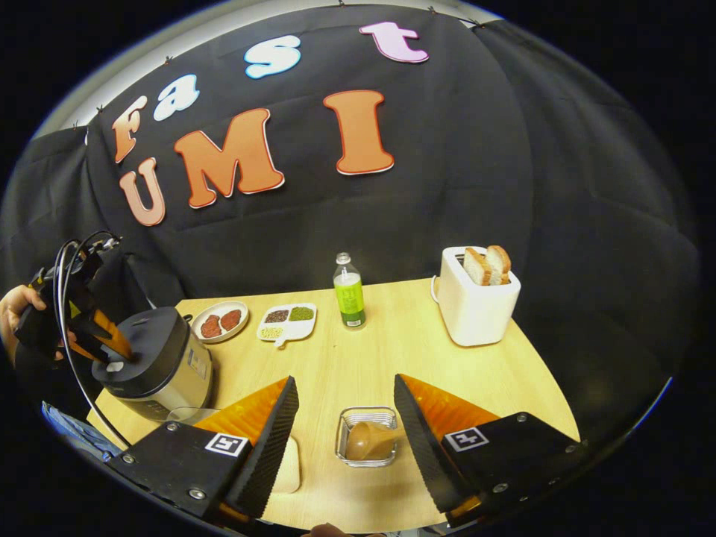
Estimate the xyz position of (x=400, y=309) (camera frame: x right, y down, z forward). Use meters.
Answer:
(0.112, 0.121, 0.617)

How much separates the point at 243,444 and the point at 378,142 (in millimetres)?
719

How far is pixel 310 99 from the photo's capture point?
1.675 feet

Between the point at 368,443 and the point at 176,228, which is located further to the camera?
the point at 176,228

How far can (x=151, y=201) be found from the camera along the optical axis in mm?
613

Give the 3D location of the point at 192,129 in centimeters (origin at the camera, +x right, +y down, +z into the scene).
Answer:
(-51.6, -51.6, 49.7)

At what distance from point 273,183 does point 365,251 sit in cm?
37.0

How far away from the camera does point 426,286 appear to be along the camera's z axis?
0.71 meters

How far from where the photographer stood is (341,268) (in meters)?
0.51

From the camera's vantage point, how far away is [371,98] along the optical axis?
514 millimetres

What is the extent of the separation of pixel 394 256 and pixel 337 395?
511 millimetres

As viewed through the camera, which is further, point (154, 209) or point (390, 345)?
point (154, 209)

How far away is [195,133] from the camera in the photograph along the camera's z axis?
50.7 cm

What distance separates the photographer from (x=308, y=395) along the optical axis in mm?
379

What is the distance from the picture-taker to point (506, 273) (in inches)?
15.09

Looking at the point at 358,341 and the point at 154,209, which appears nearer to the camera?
the point at 358,341

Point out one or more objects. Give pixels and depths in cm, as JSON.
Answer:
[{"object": "table", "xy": [399, 358], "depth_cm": 45.0}, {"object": "chopstick holder", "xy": [368, 431], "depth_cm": 21.4}]

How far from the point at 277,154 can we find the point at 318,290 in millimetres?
504
